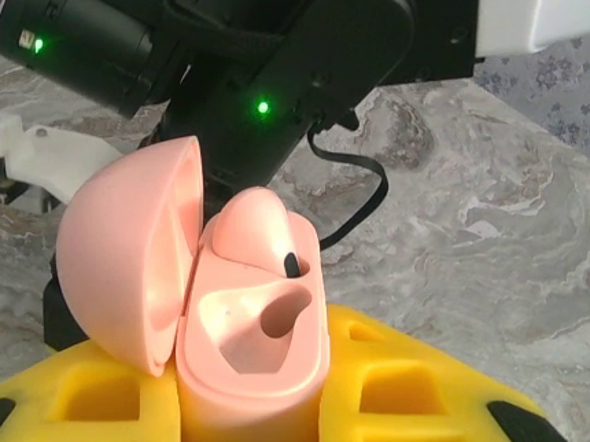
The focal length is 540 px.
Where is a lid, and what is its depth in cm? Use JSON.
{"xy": [128, 238], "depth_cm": 6.7}
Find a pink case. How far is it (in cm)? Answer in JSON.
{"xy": [148, 288], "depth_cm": 6.5}
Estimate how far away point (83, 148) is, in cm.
27.3
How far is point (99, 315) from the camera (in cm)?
6.7
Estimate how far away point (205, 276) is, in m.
0.080
